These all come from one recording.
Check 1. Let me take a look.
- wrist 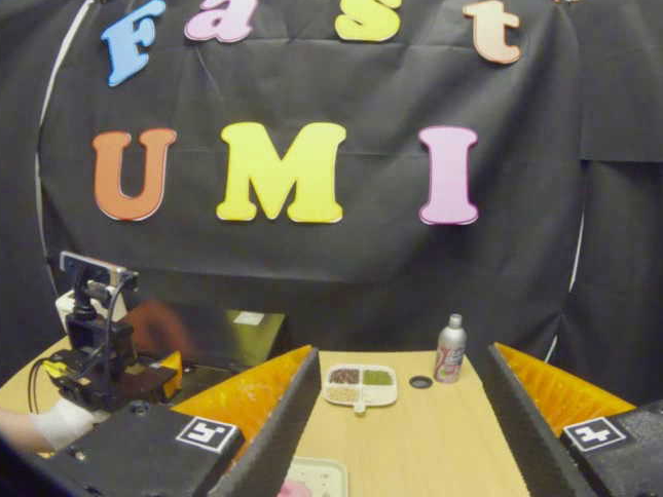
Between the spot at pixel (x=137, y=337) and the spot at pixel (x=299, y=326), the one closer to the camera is the spot at pixel (x=137, y=337).
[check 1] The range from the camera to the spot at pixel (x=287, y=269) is 932 mm.
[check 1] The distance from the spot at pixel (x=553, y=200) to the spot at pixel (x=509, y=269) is 286 mm.
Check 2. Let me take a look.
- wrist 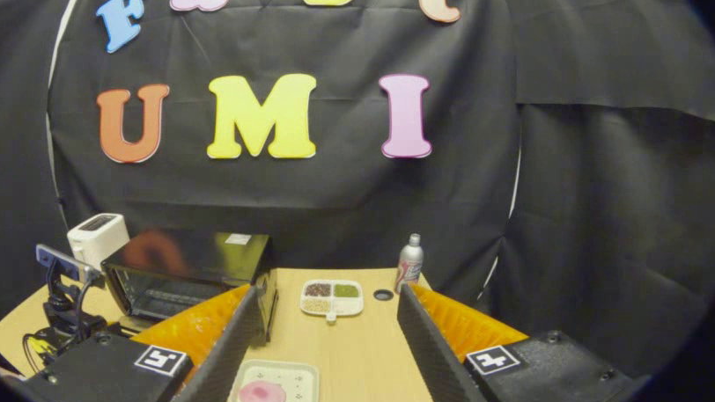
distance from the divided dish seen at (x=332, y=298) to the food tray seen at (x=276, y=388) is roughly 329 mm
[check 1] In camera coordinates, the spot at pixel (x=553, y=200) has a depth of 841 mm.
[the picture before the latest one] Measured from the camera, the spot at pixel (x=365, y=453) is 488 mm away.
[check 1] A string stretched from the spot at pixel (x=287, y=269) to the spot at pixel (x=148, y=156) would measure 552 mm.
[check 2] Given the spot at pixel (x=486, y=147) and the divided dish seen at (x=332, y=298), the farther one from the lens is the spot at pixel (x=486, y=147).
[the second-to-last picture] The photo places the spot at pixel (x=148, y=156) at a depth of 809 mm.
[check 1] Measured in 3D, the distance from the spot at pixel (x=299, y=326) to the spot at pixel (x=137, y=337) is 510 mm.
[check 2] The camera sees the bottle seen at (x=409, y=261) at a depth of 723 mm.
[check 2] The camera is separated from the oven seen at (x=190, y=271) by 448 mm.
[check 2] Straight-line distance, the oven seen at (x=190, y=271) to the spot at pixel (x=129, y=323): 243 mm.
